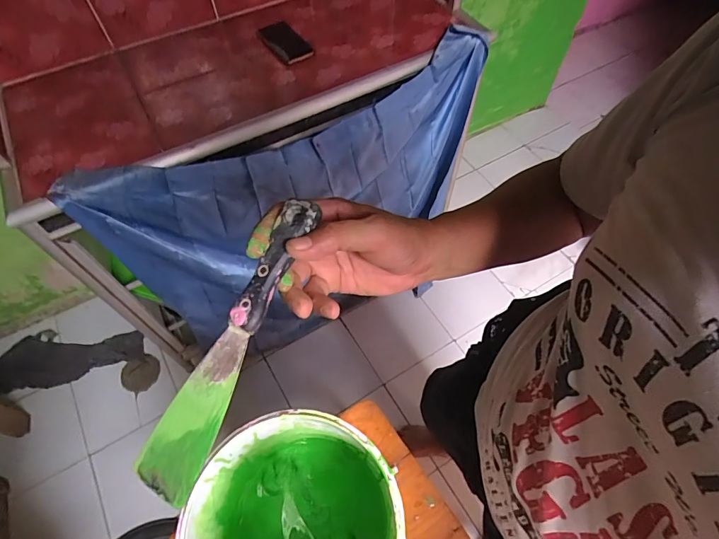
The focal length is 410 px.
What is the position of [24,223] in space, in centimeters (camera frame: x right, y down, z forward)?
(-60.0, -8.2, 73.3)

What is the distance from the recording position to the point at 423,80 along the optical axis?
2.992 feet

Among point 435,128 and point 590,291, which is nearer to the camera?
point 590,291

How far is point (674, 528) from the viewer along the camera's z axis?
242 millimetres

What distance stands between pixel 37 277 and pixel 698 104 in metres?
1.818

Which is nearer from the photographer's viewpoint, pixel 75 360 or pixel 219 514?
pixel 219 514

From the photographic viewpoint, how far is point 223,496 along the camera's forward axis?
41.2 cm

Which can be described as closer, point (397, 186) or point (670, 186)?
point (670, 186)

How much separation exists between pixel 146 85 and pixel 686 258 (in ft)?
4.173

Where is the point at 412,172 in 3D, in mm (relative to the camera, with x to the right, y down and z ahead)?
(148, -272, 1151)

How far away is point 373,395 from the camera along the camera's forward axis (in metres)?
1.365

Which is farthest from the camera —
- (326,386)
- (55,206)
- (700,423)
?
(326,386)

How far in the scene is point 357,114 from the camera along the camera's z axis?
890mm

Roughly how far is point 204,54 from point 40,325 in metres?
1.253

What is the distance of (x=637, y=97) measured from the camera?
30.4cm

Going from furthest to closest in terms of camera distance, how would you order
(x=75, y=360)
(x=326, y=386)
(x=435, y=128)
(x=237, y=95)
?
(x=75, y=360)
(x=326, y=386)
(x=435, y=128)
(x=237, y=95)

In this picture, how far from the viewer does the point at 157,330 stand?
1155 mm

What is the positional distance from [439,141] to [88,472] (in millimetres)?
1443

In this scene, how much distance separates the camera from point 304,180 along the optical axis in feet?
2.980

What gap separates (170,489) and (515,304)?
529 mm

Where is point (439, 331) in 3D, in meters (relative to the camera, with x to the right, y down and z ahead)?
(0.285, 0.222, 1.466)

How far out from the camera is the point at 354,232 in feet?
0.903

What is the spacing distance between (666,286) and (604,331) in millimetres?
51
